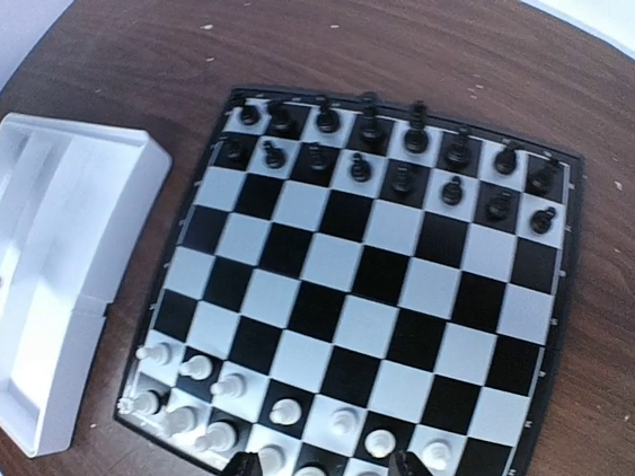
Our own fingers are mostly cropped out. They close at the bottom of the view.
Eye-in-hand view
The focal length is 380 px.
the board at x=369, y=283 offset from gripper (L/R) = 0.029 m to the right
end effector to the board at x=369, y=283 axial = 0.146 m
